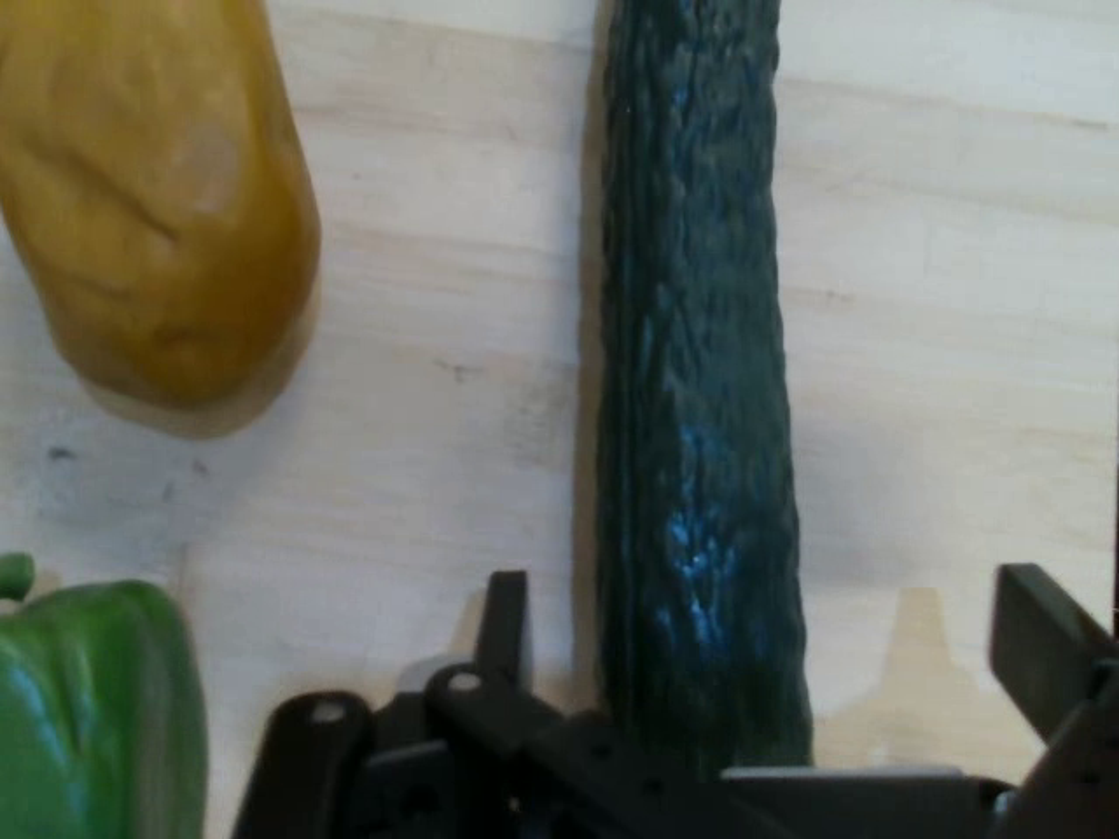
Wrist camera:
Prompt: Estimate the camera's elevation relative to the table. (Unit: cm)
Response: approx. 22.1 centimeters

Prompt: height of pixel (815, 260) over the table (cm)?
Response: approx. 0.0 centimeters

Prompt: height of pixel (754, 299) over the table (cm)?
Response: approx. 2.7 centimeters

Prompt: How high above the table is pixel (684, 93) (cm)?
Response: approx. 3.2 centimeters

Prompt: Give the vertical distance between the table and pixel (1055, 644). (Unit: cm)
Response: approx. 7.5 centimeters

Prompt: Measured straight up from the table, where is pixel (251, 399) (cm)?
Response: approx. 0.0 centimeters

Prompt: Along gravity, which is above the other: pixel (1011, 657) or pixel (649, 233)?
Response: pixel (1011, 657)

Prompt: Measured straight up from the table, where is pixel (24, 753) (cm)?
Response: approx. 5.9 centimeters

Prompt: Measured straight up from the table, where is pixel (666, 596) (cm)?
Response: approx. 3.5 centimeters

